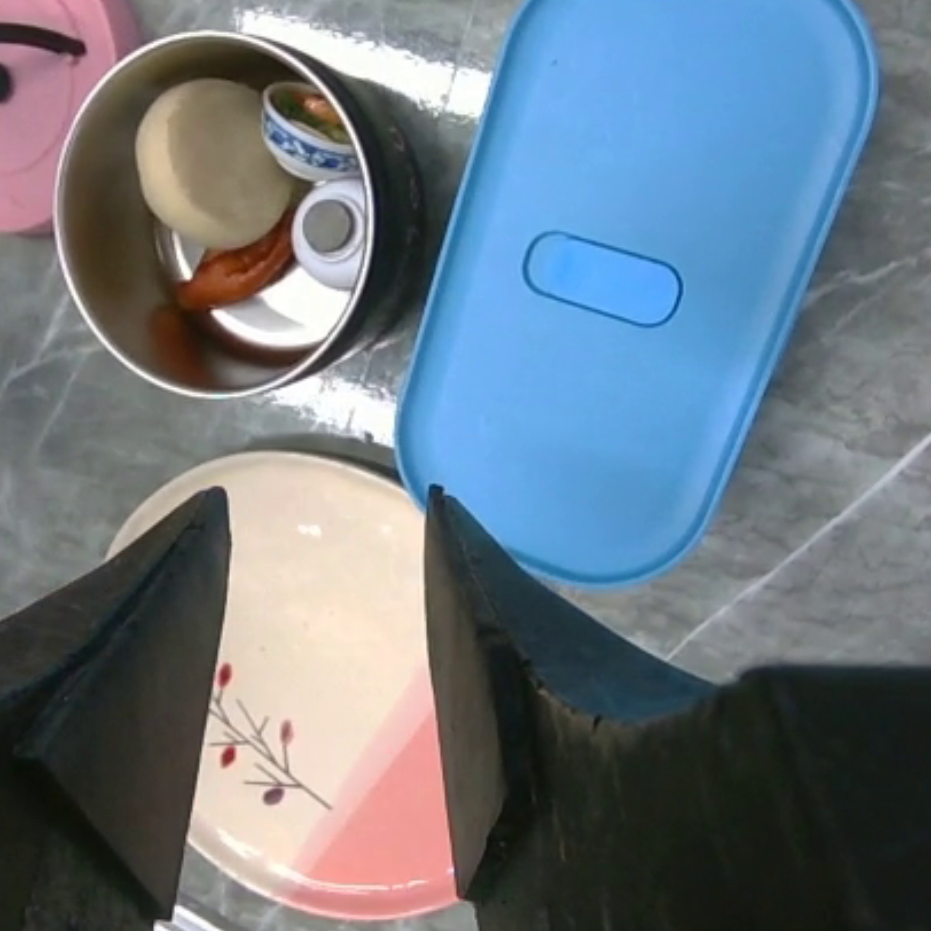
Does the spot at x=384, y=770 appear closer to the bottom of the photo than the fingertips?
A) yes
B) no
A)
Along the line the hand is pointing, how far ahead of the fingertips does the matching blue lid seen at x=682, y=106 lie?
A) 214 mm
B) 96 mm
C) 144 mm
C)
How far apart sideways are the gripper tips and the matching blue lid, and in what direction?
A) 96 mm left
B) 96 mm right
B)
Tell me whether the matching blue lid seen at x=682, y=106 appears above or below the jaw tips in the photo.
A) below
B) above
B)
